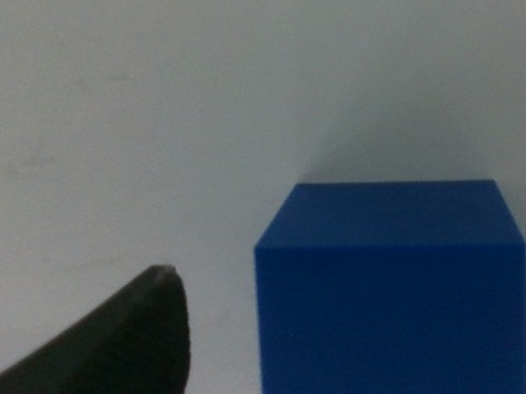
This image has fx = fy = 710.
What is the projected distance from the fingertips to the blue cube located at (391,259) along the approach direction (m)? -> 0.015
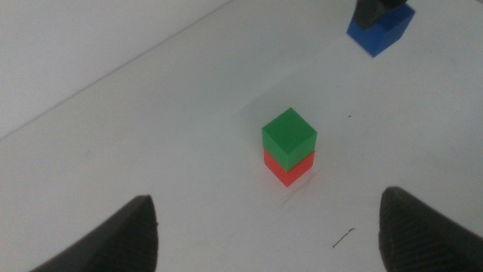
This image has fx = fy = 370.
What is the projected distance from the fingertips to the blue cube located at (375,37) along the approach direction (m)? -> 0.332
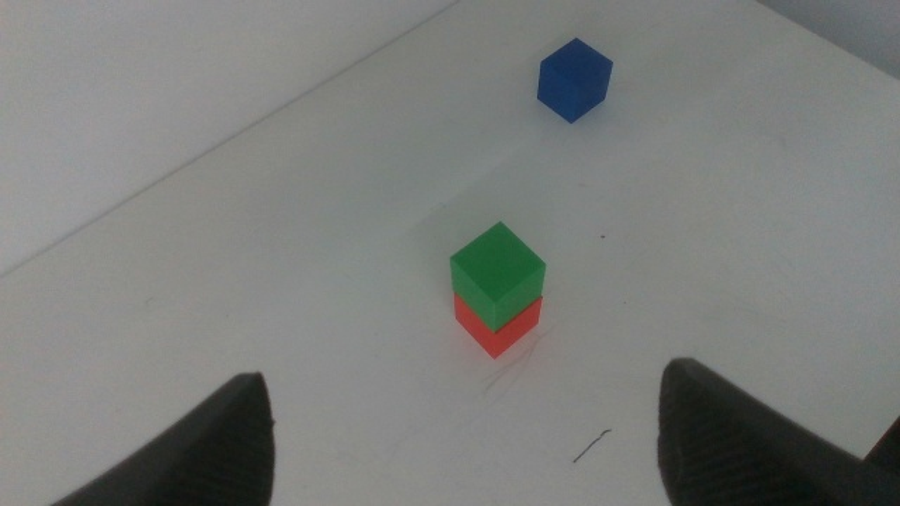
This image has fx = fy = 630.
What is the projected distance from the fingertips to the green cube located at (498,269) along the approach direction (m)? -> 0.303
